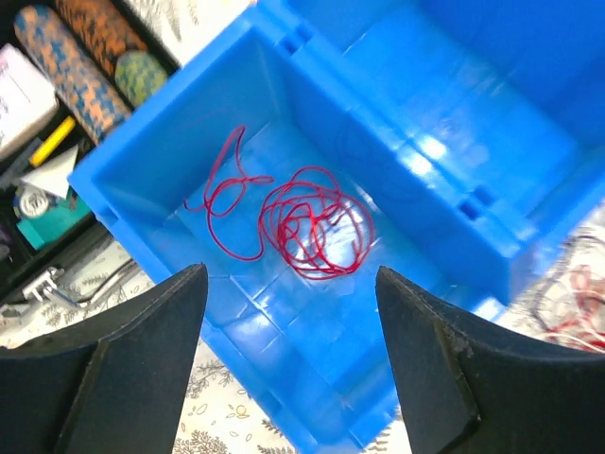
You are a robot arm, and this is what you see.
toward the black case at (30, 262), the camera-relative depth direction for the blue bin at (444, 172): farther
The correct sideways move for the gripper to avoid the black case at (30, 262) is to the right.
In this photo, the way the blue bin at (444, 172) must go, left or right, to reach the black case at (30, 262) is left.
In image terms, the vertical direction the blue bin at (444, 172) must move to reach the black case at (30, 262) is down.
